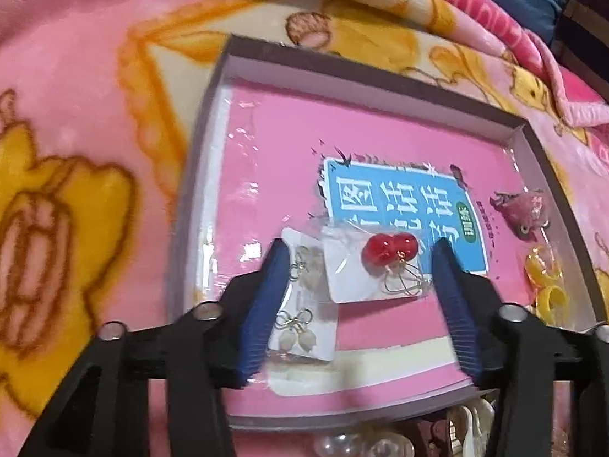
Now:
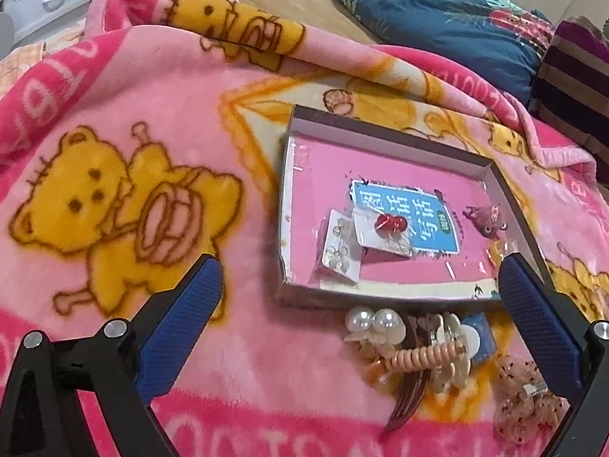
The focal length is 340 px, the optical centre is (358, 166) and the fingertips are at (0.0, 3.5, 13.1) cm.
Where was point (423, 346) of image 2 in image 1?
out of view
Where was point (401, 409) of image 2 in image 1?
out of view
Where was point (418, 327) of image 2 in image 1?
[433, 438]
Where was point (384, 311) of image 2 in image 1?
[378, 438]
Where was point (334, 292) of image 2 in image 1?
[290, 410]
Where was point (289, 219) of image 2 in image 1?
[210, 245]
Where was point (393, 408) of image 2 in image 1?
out of view
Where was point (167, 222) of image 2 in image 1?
[18, 270]
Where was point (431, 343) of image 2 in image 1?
out of view
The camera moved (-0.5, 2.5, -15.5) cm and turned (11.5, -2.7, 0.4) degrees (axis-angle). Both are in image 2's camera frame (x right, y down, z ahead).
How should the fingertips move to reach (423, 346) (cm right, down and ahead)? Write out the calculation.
Same point in image 1: out of view, so can't triangulate
Depth by eye ≈ 23.4 cm
Right of the camera ≈ 5.0 cm
Down from the camera ≈ 13.9 cm
From the fingertips = (right, down, depth) - fingertips = (5.0, 13.9, 23.4) - (0.0, 3.5, 13.1) = (5.0, 10.4, 10.3) cm
Between the fingers? no
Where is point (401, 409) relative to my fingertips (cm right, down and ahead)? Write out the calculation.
Same point in image 1: out of view, so can't triangulate
Depth by eye ≈ 20.1 cm
Right of the camera ≈ 3.1 cm
Down from the camera ≈ 17.8 cm
From the fingertips = (right, down, depth) - fingertips = (3.1, 17.8, 20.1) - (0.0, 3.5, 13.1) = (3.1, 14.3, 7.0) cm
Between the fingers? no
